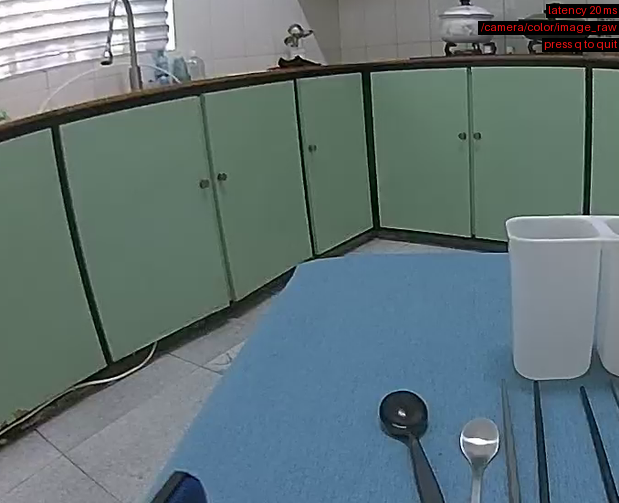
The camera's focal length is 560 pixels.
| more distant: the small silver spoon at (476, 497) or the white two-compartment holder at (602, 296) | the white two-compartment holder |
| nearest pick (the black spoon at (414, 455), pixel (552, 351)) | the black spoon at (414, 455) |
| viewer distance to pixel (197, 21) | 88 inches |
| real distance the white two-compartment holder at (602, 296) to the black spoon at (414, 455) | 8 inches |
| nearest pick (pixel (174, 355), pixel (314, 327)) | pixel (314, 327) |
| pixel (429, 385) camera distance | 17 inches |
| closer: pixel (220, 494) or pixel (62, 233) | pixel (220, 494) |
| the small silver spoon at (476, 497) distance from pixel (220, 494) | 7 inches |
